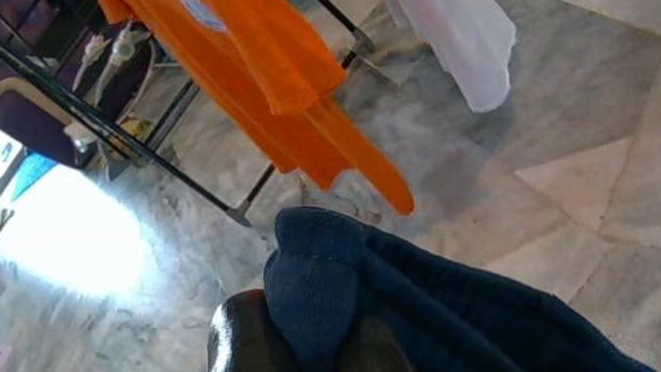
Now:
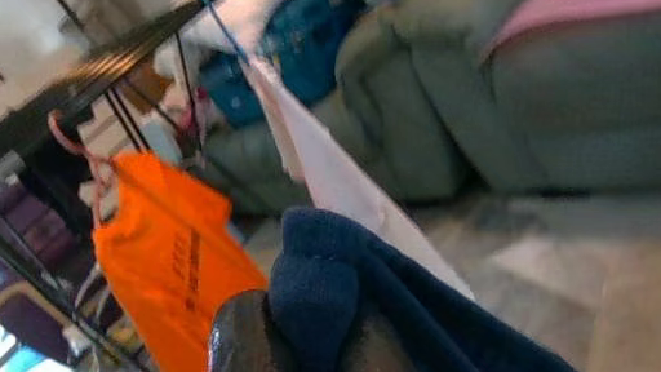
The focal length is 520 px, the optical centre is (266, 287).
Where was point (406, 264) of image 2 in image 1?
on the gripper
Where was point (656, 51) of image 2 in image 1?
out of view
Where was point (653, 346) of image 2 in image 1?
out of view
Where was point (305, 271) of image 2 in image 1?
on the gripper
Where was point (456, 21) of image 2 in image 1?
out of view
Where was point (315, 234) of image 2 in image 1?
on the gripper
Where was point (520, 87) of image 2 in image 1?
out of view
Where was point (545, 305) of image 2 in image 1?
[605, 38]
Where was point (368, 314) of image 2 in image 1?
on the gripper
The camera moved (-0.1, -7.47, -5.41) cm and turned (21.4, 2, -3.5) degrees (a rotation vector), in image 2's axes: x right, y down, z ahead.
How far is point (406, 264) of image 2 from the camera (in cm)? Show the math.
Same point in image 1: it moves with the camera, so can't triangulate
Depth by eye ≈ 9.6 cm
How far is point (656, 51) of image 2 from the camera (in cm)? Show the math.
Same point in image 1: out of view, so can't triangulate
Depth by eye ≈ 85.6 cm
